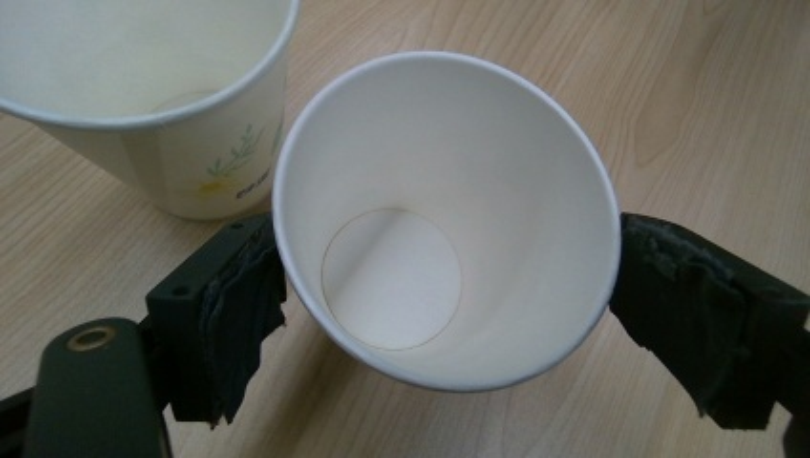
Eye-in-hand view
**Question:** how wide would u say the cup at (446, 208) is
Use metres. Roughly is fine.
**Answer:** Around 0.07 metres, I'd say.

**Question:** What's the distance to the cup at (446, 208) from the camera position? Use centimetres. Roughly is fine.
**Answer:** Depth: 15 centimetres.

